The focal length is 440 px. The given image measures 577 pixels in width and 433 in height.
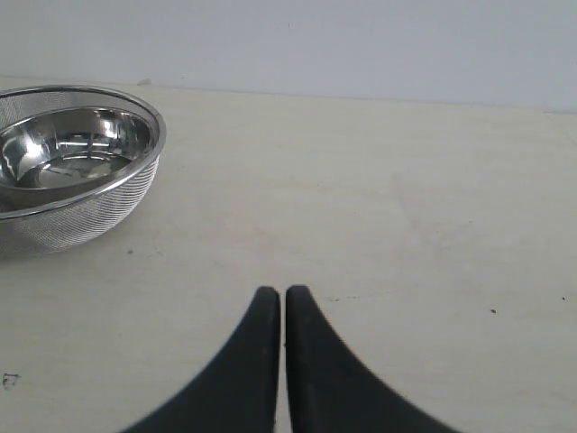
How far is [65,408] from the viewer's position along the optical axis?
0.268 metres

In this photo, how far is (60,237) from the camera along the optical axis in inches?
13.04

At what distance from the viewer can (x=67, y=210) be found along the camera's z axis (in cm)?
30.7

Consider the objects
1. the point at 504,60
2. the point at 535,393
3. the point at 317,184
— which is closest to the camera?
the point at 535,393

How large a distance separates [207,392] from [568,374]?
322 mm

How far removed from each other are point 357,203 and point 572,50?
409mm

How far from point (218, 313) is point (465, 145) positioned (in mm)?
393

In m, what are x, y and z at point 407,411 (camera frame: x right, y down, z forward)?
(0.018, 0.031, 0.066)

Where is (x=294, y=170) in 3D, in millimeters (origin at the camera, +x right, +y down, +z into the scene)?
(8, -31, 497)

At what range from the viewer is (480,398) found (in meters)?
0.286

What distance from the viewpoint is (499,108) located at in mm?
662

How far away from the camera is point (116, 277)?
356 mm

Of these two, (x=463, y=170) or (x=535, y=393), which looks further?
(x=463, y=170)

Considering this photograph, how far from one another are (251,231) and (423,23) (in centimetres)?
38.9

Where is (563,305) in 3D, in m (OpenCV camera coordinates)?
(0.219, 0.085, 0.355)

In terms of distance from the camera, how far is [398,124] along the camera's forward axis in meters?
0.607

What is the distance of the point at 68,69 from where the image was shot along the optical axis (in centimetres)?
66.7

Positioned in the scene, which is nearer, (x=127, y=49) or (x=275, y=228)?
(x=275, y=228)

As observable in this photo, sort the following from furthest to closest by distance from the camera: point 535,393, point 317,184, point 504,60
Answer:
point 504,60 → point 317,184 → point 535,393

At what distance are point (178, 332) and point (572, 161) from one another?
19.73 inches

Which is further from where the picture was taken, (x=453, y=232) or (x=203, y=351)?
(x=453, y=232)

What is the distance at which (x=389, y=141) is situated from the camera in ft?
1.852

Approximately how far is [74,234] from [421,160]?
381mm
